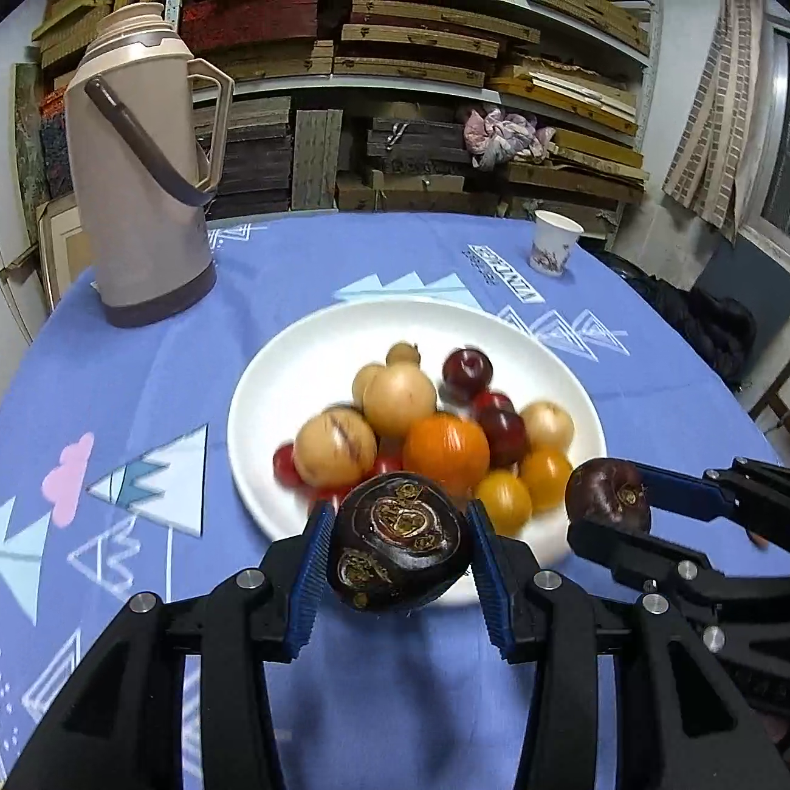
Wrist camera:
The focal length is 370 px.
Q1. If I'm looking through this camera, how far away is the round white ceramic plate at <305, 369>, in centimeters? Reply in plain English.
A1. The z-distance from the camera to the round white ceramic plate at <305, 369> is 28.6 centimeters.

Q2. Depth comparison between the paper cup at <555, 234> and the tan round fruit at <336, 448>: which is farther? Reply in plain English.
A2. Between the paper cup at <555, 234> and the tan round fruit at <336, 448>, the greater distance from the camera belongs to the paper cup.

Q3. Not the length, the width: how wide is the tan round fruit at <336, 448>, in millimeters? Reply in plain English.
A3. The true width of the tan round fruit at <336, 448> is 43 millimeters.

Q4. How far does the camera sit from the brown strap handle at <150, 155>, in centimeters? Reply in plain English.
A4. Looking through the camera, the brown strap handle at <150, 155> is about 22.2 centimeters away.

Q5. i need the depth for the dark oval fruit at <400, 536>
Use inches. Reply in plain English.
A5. The z-distance from the camera to the dark oval fruit at <400, 536> is 4.0 inches.

